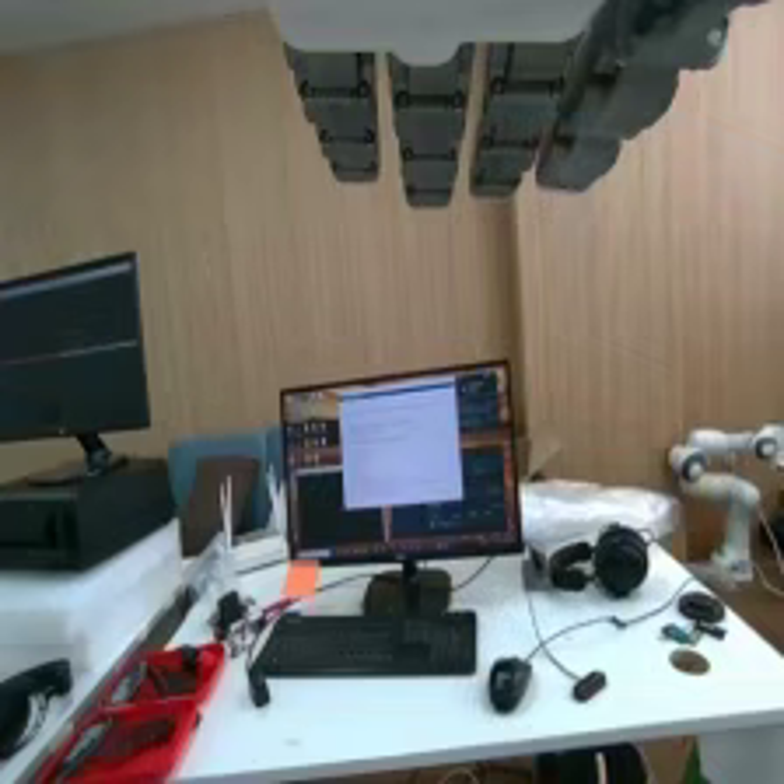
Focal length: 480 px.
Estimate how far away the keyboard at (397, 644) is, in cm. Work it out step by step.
True size ≈ 42.1 cm
Edges: (263, 648), (473, 643)
Size in pixels = √((473 - 263)² + (648 - 643)²) = 210 px
Distance = focal length · true size / size in pixels = 480 · 42.1 / 210 = 96.2 cm
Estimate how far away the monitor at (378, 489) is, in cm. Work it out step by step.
True size ≈ 51.5 cm
Edges: (290, 495), (517, 482)
Size in pixels = √((517 - 290)² + (495 - 482)²) = 227 px
Distance = focal length · true size / size in pixels = 480 · 51.5 / 227 = 108.9 cm
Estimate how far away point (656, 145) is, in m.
2.414
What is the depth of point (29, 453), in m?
2.854
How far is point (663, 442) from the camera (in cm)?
249.1
